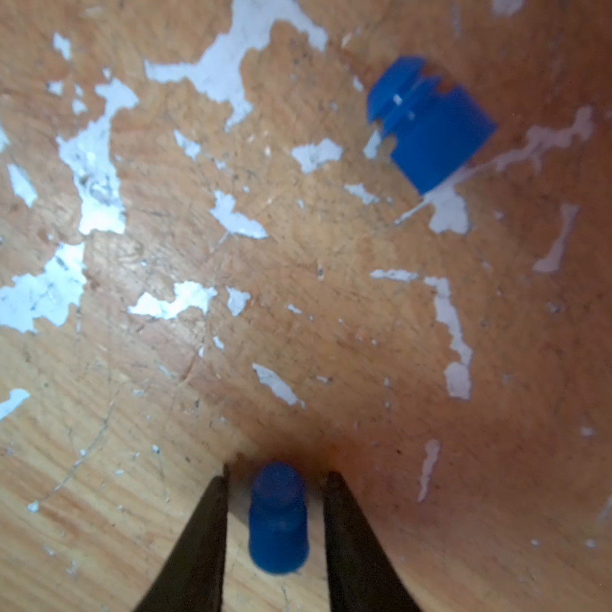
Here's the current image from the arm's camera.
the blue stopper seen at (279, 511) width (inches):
0.6
